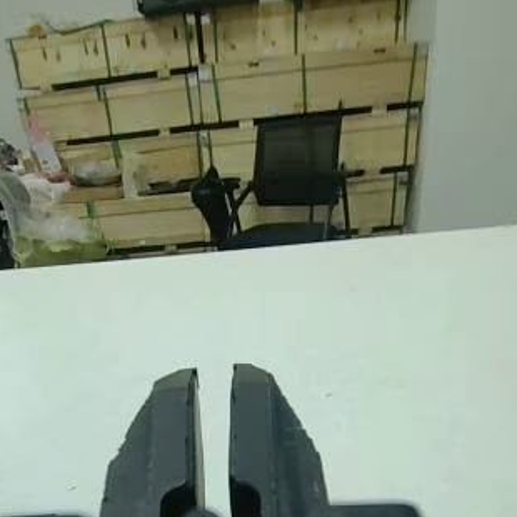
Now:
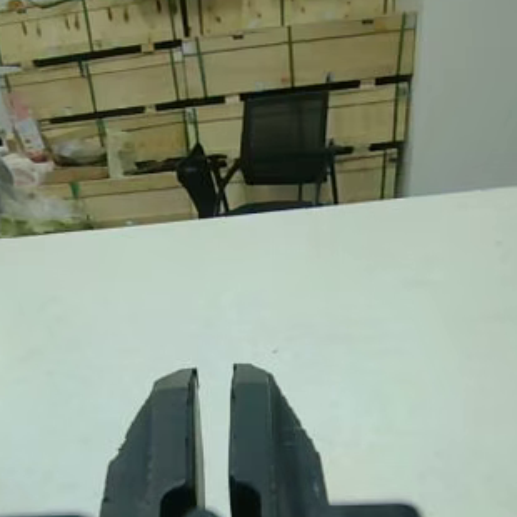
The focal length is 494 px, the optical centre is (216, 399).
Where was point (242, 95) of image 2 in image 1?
[256, 120]
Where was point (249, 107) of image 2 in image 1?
[262, 131]
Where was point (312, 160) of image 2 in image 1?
[324, 183]
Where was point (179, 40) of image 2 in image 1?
[195, 67]
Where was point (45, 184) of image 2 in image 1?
[62, 203]
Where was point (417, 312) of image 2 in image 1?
[461, 358]
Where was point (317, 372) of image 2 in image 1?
[372, 419]
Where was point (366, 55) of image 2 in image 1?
[378, 83]
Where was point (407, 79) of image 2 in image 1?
[418, 105]
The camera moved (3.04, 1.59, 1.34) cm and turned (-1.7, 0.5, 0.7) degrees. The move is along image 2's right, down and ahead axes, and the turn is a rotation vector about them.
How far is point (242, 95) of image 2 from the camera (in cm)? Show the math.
Match in image 1: (256, 120)
Lens distortion: small
Without the rotation = (256, 120) rotated by (1.7, -0.5, -0.7) degrees = (249, 100)
Shift in x = 249 - 242 = 7 px, too small to triangulate
Depth by eye ≈ 244.6 cm
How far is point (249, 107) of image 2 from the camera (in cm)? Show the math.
Match in image 1: (262, 131)
Lens distortion: small
Without the rotation = (262, 131) rotated by (1.7, -0.5, -0.7) degrees = (255, 111)
Shift in x = 255 - 249 = 6 px, too small to triangulate
Depth by eye ≈ 229.3 cm
